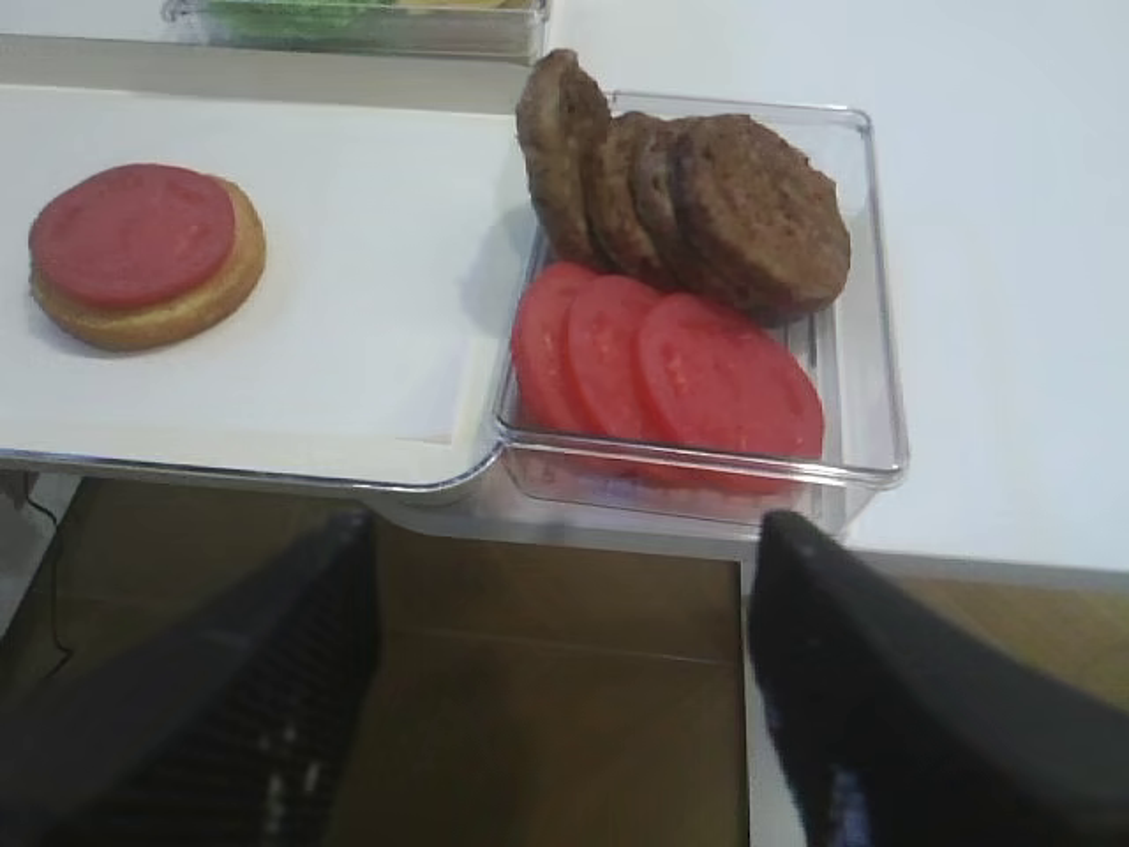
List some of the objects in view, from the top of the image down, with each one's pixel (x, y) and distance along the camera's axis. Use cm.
- brown burger patty: [563, 113], 33.4 cm
- brown burger patty: [655, 205], 32.8 cm
- brown burger patty: [614, 223], 33.1 cm
- brown burger patty: [773, 233], 33.5 cm
- red tomato slice: [131, 235], 36.2 cm
- red tomato slice: [605, 318], 30.8 cm
- red tomato slice: [538, 336], 29.4 cm
- white cutting board: [369, 346], 35.8 cm
- clear plastic tray: [845, 348], 35.9 cm
- red tomato slice: [710, 376], 31.1 cm

